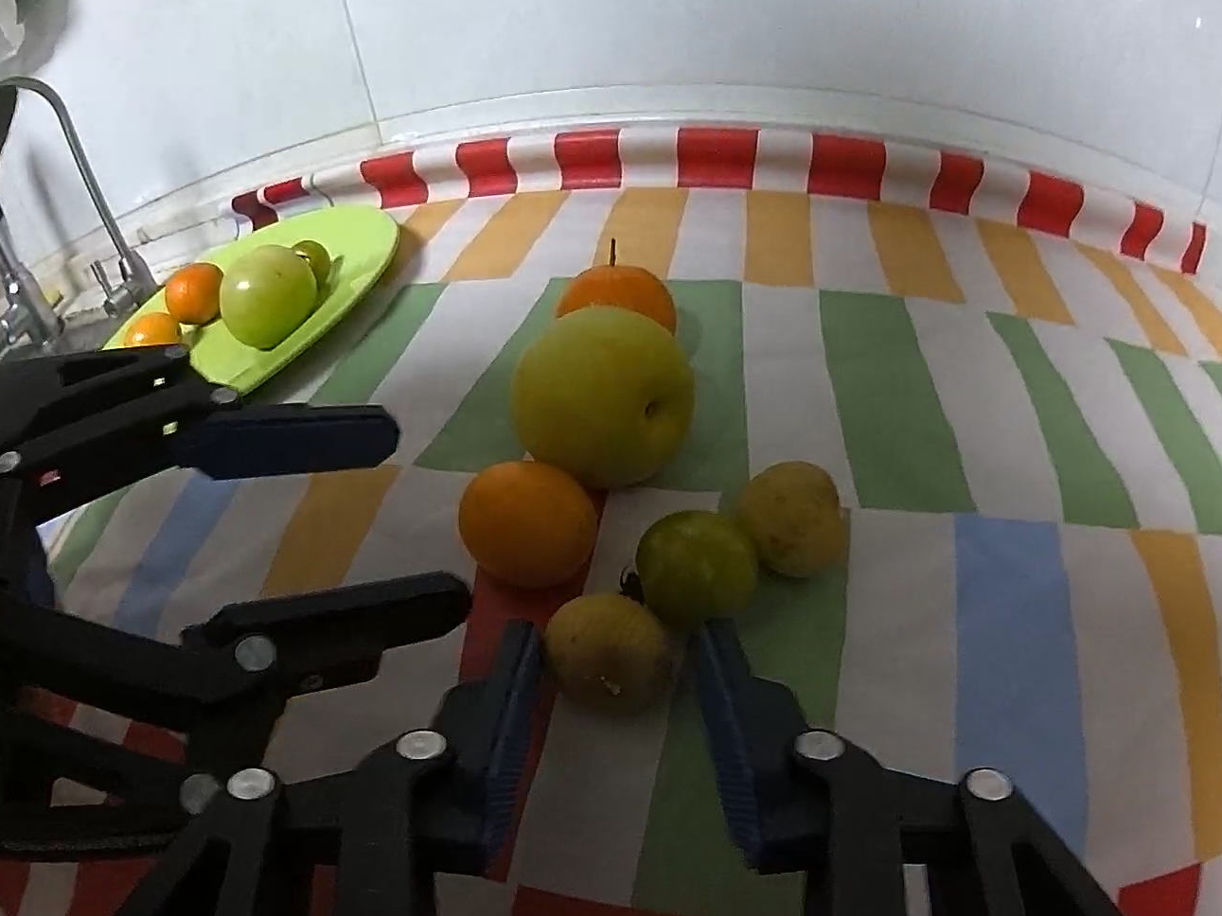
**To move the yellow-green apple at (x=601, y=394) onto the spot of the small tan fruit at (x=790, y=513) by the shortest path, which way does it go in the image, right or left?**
right

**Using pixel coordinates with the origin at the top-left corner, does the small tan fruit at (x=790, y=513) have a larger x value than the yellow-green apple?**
yes

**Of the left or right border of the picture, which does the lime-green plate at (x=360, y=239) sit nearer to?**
left

